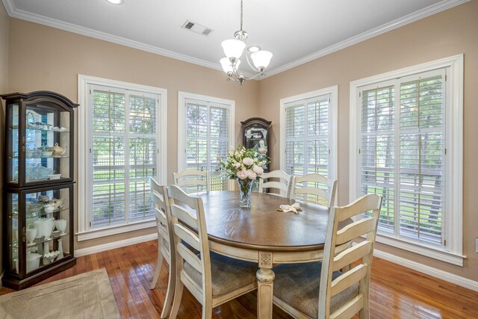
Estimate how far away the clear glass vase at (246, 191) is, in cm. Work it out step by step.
Endpoints: (245, 179), (245, 207)
Actual size: about 25.7 cm
Apparent size = 207 - 179 = 28 px
Focal length: about 230 px
Distance from the camera = focal length * actual size / apparent size = 230 * 25.7 / 28 = 211.1 cm
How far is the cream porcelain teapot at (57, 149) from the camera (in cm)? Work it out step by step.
Endpoints: (48, 149), (67, 149)
Actual size: about 21.7 cm
Apparent size = 67 - 48 = 19 px
Distance from the camera = focal length * actual size / apparent size = 230 * 21.7 / 19 = 262.7 cm
